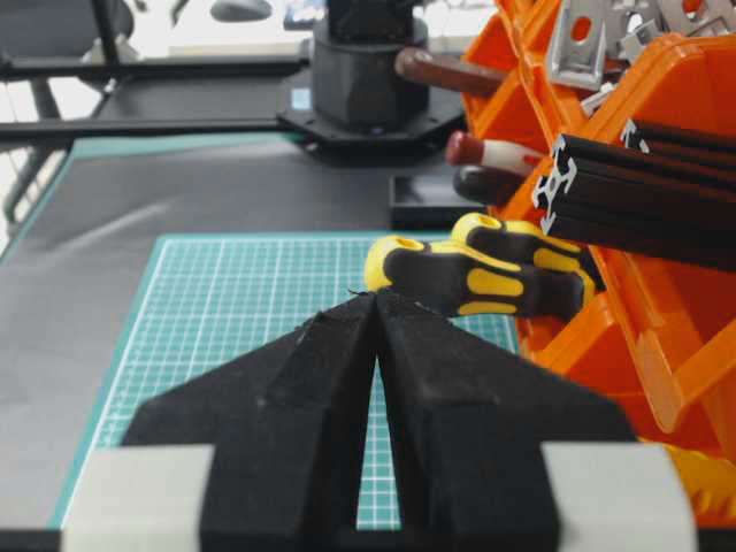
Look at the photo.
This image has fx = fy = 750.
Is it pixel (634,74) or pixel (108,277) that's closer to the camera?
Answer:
pixel (634,74)
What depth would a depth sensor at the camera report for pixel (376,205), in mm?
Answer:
659 mm
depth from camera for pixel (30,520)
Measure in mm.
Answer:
432 mm
